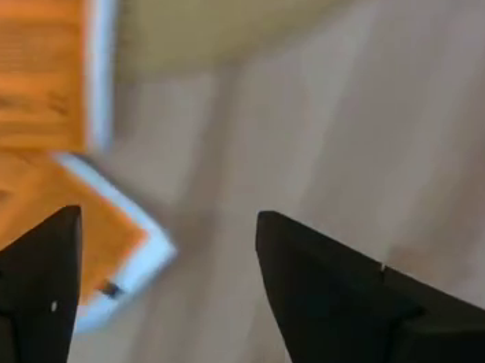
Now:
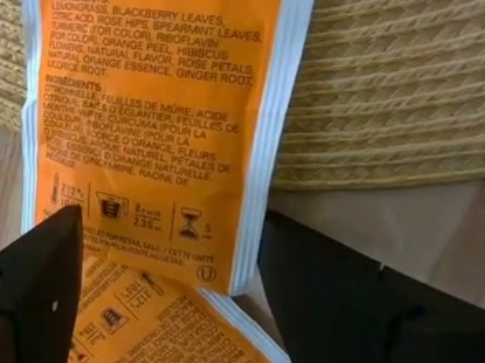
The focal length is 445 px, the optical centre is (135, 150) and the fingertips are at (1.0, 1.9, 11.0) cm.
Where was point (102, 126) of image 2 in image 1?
out of view
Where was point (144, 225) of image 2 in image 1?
[21, 111]
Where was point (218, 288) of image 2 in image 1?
[76, 148]
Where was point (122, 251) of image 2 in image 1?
[5, 135]
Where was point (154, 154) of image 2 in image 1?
[25, 59]
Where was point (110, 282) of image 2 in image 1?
out of view
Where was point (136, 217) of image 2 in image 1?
[15, 106]
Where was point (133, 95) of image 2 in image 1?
[6, 19]
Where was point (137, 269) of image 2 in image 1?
[17, 149]
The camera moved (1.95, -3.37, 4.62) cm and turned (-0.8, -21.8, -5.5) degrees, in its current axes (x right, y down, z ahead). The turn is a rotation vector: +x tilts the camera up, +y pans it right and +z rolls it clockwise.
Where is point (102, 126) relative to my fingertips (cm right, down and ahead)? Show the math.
Same point in image 1: out of view, so can't triangulate
Depth ≈ 10.4 cm
Right of the camera = (x - centre x) * depth / focal length = (102 - 135) * 10.4 / 445 = -0.8 cm
Down from the camera = (y - centre y) * depth / focal length = (126 - 150) * 10.4 / 445 = -0.6 cm
Offset = (right, down, depth) - fingertips = (-0.8, -0.6, 10.4) - (1.0, 1.9, 11.0) = (-1.8, -2.5, -0.6) cm
Between the fingers? no
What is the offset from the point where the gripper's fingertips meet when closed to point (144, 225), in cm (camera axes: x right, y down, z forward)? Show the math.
Same point in image 1: (21, 111)
Lens distortion: small
Without the rotation = (21, 111) rotated by (0.8, 21.8, 5.5) degrees = (197, 103)
Disparity in y = 103 - 225 = -122 px
Pixels from centre = 103 - 150 = -47 px
Depth = (focal length * move down - pixels from centre * move ahead) / disparity = (445 * (-3.37) - (-47) * 4.62) / (-122) = (-1499.65 - (-217.14)) / (-122) = -1282.51 / (-122) = 10.5 cm
Right of the camera = (x - centre x) * depth / focal length = (144 - 135) * 10.5 / 445 = 0.2 cm
Down from the camera = (y - centre y) * depth / focal length = (225 - 150) * 10.5 / 445 = 1.8 cm
Offset = (right, down, depth) - fingertips = (0.2, 1.8, 10.5) - (1.0, 1.9, 11.0) = (-0.8, -0.1, -0.5) cm
Between the fingers? yes
